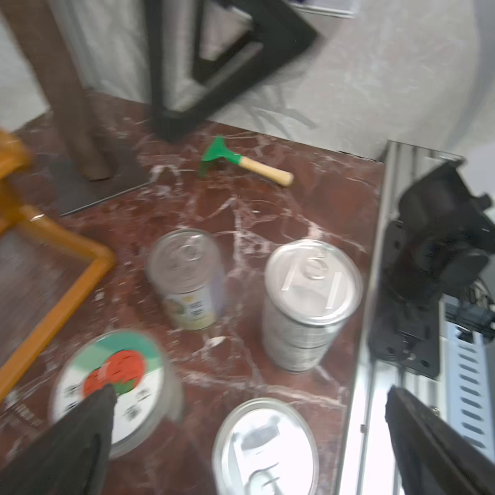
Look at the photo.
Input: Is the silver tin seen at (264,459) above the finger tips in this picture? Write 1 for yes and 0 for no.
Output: 0
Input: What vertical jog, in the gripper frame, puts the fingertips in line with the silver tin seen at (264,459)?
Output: 13.9 cm down
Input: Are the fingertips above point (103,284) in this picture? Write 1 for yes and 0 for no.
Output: 0
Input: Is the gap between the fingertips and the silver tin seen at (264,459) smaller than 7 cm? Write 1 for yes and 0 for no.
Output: 0
